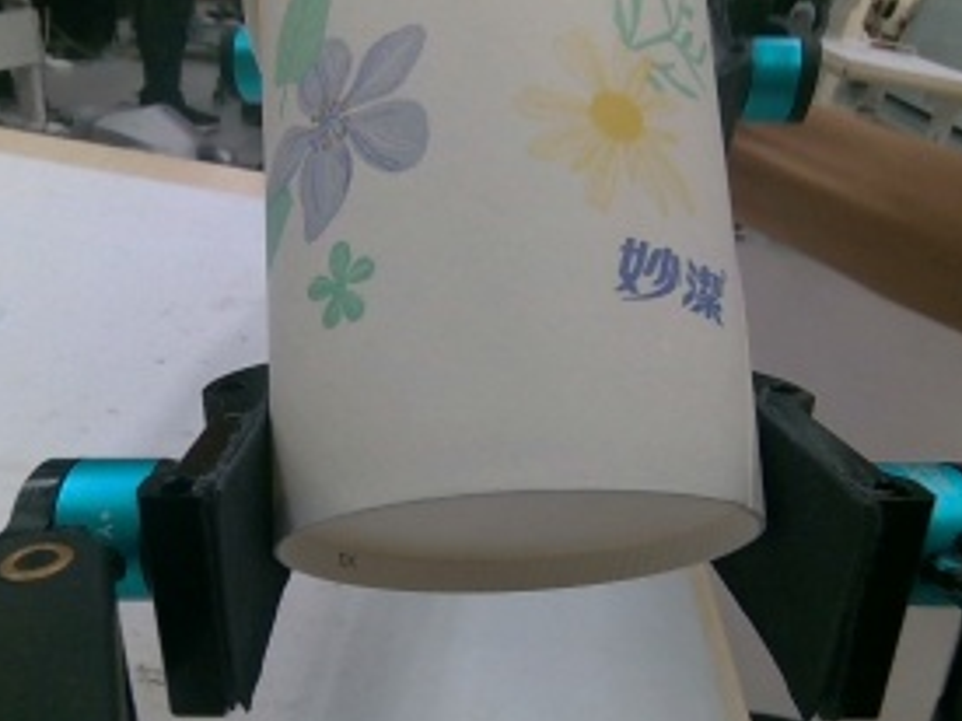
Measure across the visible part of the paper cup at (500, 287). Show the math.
Actual span ≈ 4.5 cm
Opposite edges: (270, 296), (735, 278)
Span in pixels = sqrt((735 - 270)^2 + (296 - 278)^2) = 465 px
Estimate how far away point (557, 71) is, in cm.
6.7
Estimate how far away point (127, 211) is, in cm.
47.2
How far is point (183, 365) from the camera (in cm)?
33.4
